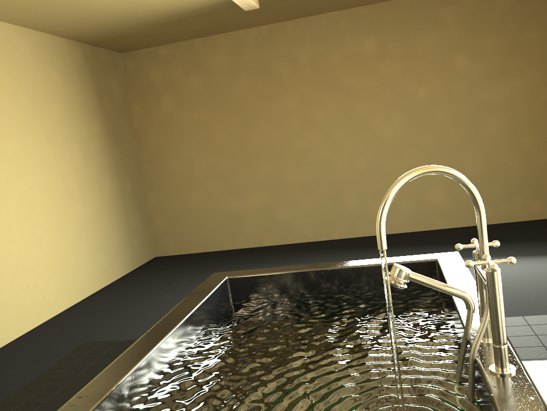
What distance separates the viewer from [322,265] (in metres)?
2.28

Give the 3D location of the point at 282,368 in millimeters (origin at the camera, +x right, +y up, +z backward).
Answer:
(26, -484, -1590)

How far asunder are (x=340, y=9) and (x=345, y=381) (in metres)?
5.36

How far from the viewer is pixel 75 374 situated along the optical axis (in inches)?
136

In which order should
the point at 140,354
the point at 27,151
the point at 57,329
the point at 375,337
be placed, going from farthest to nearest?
the point at 27,151, the point at 57,329, the point at 375,337, the point at 140,354

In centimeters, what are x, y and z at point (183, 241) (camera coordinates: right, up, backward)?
(-118, -46, -693)

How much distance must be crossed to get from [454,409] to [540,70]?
18.1ft

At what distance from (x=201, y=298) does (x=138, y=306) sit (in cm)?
296

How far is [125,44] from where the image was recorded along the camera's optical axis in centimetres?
622

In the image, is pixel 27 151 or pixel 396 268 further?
pixel 27 151

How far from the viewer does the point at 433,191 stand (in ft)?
20.3

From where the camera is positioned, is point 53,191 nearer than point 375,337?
No

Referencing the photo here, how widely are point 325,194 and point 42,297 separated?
3.33m

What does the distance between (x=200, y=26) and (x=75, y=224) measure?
99.8 inches

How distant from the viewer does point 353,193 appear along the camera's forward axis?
6.39 m

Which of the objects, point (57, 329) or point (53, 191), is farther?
point (53, 191)

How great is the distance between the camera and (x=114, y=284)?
580 cm

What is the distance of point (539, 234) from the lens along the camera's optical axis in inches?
210

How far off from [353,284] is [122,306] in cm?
324

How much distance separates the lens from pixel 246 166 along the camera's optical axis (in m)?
6.61

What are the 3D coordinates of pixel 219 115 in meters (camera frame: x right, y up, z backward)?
(-0.67, 1.12, -6.58)

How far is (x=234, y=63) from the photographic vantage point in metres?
6.44

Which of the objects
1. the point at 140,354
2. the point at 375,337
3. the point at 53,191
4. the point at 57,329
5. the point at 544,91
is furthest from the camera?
the point at 544,91
